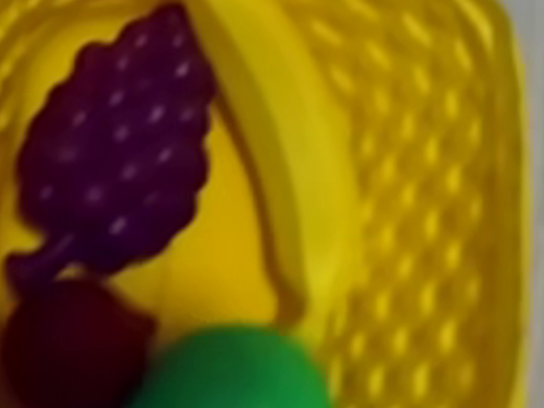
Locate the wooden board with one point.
Wooden board not visible
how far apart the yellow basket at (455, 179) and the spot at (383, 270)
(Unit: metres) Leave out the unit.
0.044
